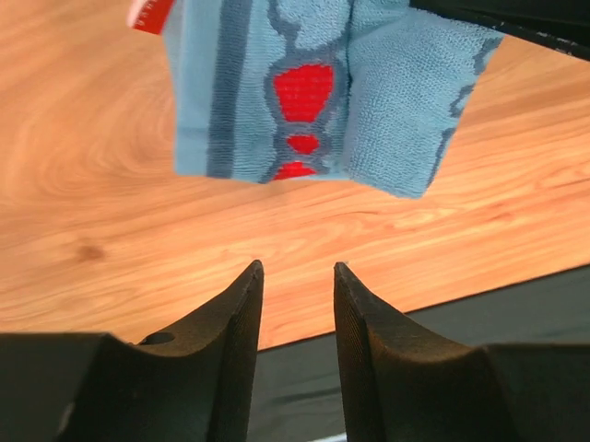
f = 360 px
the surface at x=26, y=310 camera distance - 0.239 m
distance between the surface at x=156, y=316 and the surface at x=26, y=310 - 0.085 m
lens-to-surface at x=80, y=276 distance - 0.228 m
